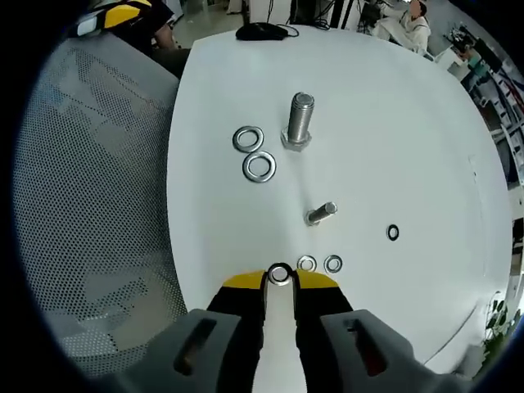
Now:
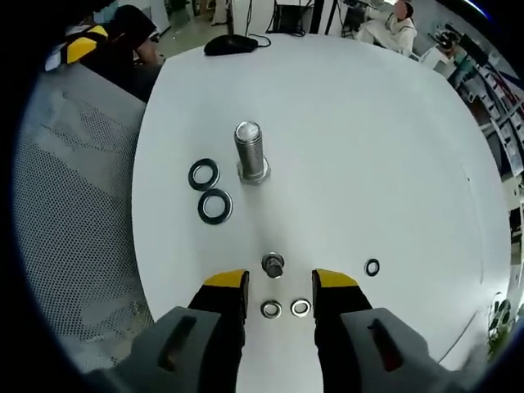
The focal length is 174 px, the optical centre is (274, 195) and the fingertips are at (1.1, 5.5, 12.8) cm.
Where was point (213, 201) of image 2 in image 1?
[257, 163]
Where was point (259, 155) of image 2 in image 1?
[307, 123]
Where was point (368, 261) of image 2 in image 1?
[389, 226]
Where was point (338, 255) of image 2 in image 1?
[365, 218]
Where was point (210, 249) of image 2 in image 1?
[252, 209]
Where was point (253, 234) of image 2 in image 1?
[295, 193]
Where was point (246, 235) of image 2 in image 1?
[288, 194]
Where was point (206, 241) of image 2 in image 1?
[249, 201]
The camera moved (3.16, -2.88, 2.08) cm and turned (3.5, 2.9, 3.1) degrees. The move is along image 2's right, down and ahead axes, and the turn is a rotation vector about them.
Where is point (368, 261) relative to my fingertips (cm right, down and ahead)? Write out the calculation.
In image 1: (389, 226)
Lens distortion: too large to triangulate
Depth by eye ~ 15.2 cm
Right of the camera ~ 9.8 cm
Down from the camera ~ 6.8 cm
Offset = (right, down, depth) - fingertips = (9.8, 6.8, 15.2) - (1.1, 5.5, 12.8) = (8.7, 1.3, 2.4) cm
If I closed now, would that point be between the fingertips? no
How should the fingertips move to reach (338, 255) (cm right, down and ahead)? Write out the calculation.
In image 1: (365, 218)
Lens distortion: too large to triangulate
Depth by eye ~ 15.4 cm
Right of the camera ~ 6.2 cm
Down from the camera ~ 5.8 cm
Offset = (right, down, depth) - fingertips = (6.2, 5.8, 15.4) - (1.1, 5.5, 12.8) = (5.1, 0.3, 2.6) cm
If I closed now, would that point be between the fingertips? no
